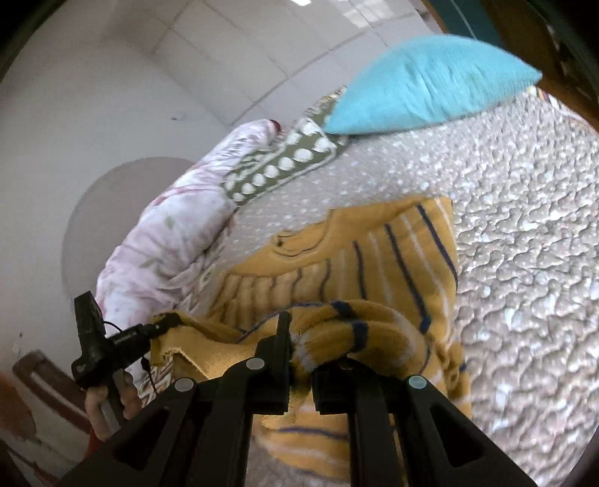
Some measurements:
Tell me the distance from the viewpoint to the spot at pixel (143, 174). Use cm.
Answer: Roughly 129 cm from the viewpoint.
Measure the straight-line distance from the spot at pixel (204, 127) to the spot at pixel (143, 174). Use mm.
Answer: Just about 776 mm.
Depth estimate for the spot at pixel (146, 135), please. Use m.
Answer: Somewhere near 1.31 m.
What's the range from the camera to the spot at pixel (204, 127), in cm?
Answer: Its depth is about 173 cm.
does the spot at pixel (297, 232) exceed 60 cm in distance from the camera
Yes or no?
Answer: No
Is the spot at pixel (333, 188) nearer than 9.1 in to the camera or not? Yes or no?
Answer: No
